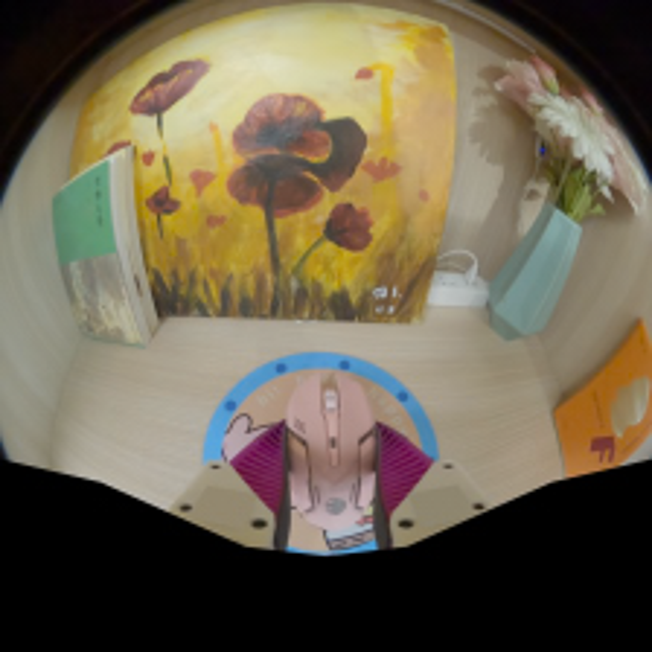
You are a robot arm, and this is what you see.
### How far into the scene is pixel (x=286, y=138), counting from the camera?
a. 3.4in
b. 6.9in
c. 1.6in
b. 6.9in

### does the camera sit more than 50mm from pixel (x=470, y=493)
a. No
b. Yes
b. Yes

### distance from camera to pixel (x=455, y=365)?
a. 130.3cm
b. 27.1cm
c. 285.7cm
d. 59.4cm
b. 27.1cm

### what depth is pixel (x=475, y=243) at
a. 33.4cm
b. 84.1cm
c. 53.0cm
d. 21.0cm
a. 33.4cm

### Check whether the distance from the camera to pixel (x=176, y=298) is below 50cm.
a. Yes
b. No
a. Yes

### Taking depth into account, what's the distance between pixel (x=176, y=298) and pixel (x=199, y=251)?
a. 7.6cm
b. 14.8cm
a. 7.6cm

